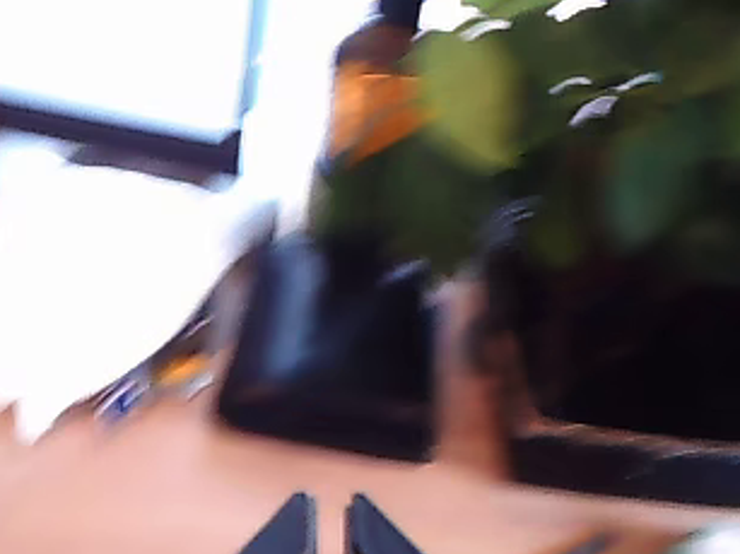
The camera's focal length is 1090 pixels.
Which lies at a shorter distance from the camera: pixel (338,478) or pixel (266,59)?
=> pixel (266,59)
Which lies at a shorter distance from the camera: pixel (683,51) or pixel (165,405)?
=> pixel (683,51)
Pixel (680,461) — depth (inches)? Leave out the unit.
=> 17.3
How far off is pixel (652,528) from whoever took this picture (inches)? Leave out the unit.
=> 18.0
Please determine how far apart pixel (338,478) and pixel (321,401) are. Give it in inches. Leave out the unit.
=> 1.3
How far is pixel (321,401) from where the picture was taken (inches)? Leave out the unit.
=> 17.8
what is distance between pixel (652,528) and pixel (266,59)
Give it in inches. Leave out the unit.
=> 9.7
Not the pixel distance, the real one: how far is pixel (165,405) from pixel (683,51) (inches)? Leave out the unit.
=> 10.1
